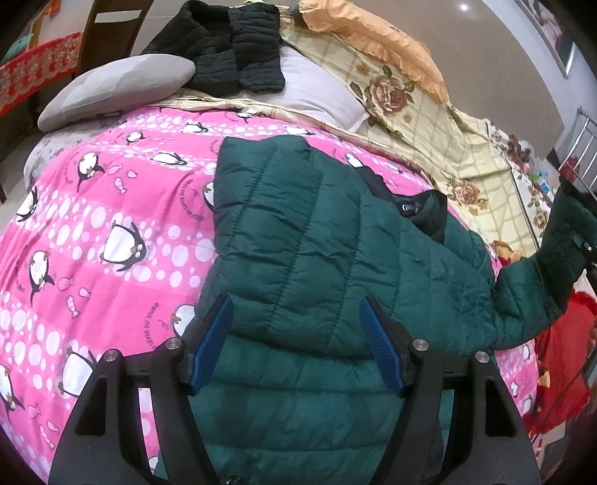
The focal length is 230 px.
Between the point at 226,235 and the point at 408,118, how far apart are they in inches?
35.68

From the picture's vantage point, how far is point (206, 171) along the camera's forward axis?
258mm

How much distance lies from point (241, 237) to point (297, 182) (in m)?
0.069

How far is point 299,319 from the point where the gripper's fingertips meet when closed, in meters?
0.035

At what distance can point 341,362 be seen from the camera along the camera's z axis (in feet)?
0.551

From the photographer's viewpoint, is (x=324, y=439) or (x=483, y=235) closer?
(x=324, y=439)

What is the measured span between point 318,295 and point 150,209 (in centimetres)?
19.0

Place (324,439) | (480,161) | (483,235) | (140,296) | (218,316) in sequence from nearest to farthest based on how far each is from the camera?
(218,316)
(324,439)
(140,296)
(483,235)
(480,161)

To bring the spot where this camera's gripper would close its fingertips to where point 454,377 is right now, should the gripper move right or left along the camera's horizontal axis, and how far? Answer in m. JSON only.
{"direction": "right", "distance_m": 0.059}

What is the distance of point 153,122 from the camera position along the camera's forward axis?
33.7 centimetres

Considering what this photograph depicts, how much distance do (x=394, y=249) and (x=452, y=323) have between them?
4.73 inches

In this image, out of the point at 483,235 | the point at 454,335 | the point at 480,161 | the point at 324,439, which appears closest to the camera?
the point at 324,439

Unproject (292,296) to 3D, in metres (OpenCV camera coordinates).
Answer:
(-0.002, 0.037, 0.163)

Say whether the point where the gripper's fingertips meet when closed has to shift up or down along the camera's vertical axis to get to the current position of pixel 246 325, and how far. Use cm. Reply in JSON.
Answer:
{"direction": "down", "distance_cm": 2.3}

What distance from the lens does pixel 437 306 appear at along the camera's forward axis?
0.200 meters

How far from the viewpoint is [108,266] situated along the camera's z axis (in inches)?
6.64

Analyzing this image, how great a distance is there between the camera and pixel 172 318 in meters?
0.172

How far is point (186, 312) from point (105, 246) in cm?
11.2

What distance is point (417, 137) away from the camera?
0.771m

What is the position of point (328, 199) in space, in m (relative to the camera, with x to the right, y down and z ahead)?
(0.029, -0.039, 0.199)

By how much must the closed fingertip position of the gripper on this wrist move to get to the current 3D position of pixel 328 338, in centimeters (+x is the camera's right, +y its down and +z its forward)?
(2.5, 3.7, 3.1)

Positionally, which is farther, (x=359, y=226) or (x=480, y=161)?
(x=480, y=161)

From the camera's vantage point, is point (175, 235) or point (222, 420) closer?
point (222, 420)

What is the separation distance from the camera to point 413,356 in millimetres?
69

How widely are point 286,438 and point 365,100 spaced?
930 mm

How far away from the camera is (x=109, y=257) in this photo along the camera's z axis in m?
0.172

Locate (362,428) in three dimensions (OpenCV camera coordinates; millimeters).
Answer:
(53, 147, 133)
